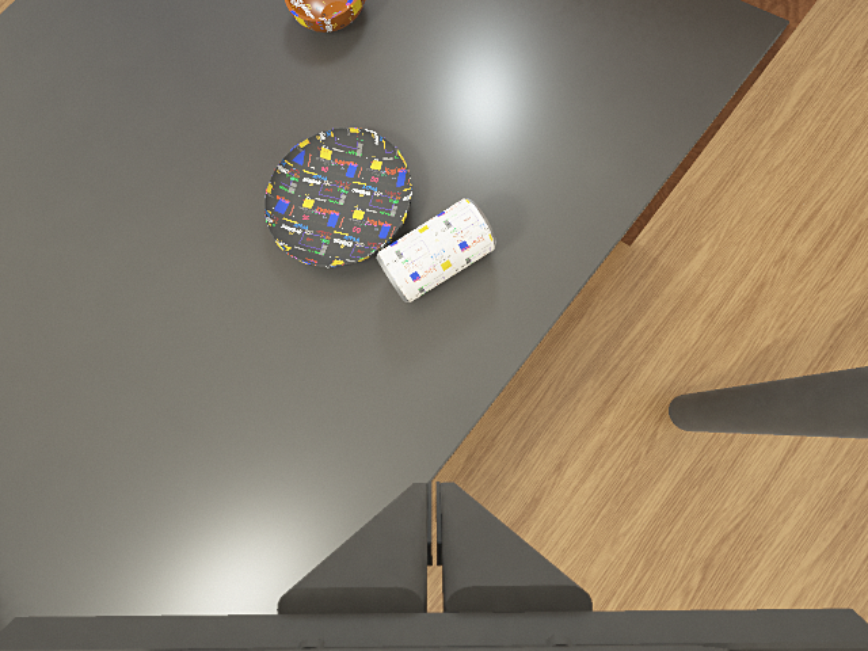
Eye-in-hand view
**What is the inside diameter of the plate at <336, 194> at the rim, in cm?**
18.7

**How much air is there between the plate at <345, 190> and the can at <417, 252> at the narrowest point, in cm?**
1.2

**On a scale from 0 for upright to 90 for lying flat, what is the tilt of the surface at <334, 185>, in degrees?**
90

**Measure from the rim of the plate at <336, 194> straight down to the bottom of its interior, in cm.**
2.3

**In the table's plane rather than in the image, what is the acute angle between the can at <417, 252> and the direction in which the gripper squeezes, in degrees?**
31

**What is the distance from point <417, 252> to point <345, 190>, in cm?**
17.3

